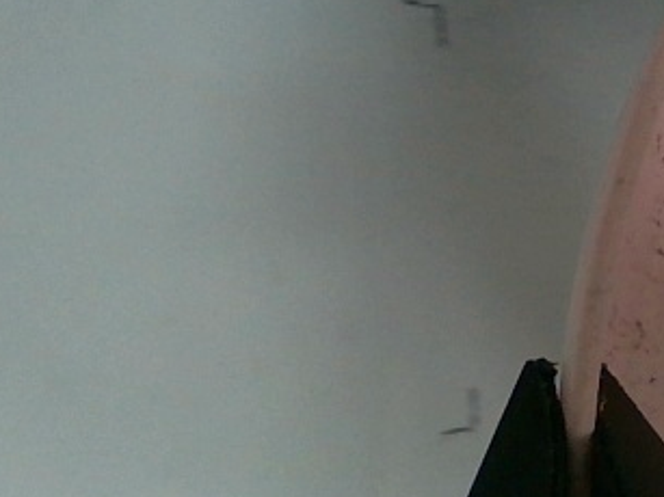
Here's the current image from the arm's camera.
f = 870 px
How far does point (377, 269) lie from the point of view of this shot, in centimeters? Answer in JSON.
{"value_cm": 34}
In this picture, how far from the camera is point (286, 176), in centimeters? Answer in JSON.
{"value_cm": 35}
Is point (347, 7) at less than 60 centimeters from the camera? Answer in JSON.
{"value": true}
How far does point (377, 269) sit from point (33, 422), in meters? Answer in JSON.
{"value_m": 0.14}
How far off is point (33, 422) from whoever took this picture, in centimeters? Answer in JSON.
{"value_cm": 34}
